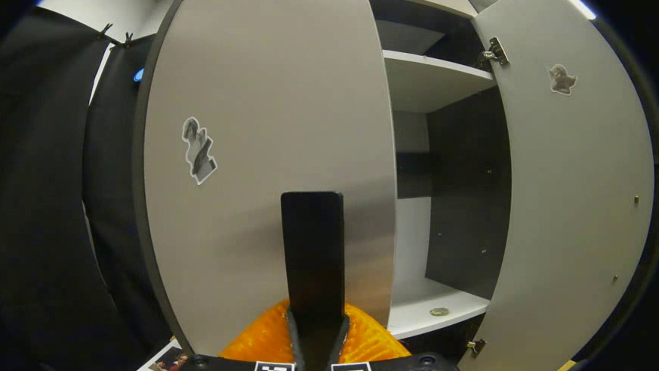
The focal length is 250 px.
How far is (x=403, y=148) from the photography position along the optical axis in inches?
20.52

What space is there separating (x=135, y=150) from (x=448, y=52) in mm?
539

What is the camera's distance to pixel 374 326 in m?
0.10

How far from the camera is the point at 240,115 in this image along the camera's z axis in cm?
17.6

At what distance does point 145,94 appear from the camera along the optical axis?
0.527ft

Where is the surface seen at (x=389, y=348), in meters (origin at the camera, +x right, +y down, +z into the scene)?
(0.027, 0.079, 0.079)

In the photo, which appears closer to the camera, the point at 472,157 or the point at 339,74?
the point at 339,74

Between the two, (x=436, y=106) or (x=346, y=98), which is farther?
(x=436, y=106)

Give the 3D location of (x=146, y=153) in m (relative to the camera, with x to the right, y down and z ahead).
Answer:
(-0.160, -0.035, 0.165)

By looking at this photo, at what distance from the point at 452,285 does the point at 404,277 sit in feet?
0.43

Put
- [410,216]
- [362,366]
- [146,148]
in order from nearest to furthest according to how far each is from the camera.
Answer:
[362,366] < [146,148] < [410,216]

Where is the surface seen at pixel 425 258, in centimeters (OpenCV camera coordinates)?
(23.3, 19.6, 52.6)

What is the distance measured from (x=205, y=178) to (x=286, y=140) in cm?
7.4

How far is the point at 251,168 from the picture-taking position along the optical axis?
0.18 meters

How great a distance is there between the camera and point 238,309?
0.18m

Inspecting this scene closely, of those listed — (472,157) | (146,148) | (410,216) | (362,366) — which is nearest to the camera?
(362,366)

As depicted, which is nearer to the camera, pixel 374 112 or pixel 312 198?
pixel 312 198

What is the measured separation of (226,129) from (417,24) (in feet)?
1.43

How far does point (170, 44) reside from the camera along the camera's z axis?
0.16 m

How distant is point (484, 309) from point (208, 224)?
1.379ft

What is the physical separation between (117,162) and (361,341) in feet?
2.75

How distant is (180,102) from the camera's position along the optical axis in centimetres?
16.9

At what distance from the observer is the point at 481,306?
290 mm
